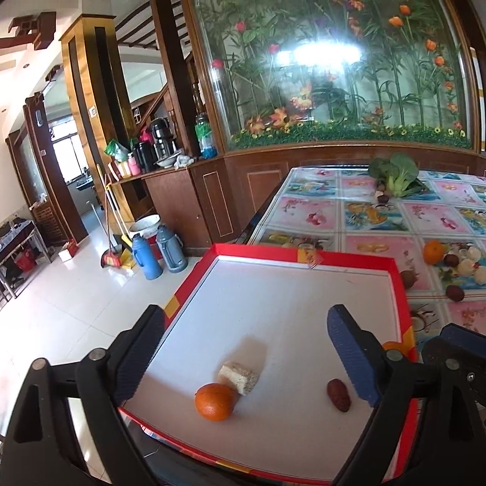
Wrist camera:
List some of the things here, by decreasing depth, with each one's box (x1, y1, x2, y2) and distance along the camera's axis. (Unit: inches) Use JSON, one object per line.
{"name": "broom", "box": [101, 202, 121, 267], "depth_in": 73.7}
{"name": "white bucket", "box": [129, 215, 160, 239], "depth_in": 66.5}
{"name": "gray thermos", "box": [156, 225, 188, 273], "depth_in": 59.7}
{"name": "blue thermos", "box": [132, 234, 163, 280], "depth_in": 59.0}
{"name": "white tray with red border", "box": [122, 244, 413, 485], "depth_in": 9.8}
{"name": "orange fruit", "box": [423, 240, 445, 265], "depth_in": 9.3}
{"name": "white crumbly block", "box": [218, 361, 259, 396], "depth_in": 6.4}
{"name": "brown date", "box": [327, 379, 351, 413], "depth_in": 5.7}
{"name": "orange fruit", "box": [194, 383, 237, 421], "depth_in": 5.5}

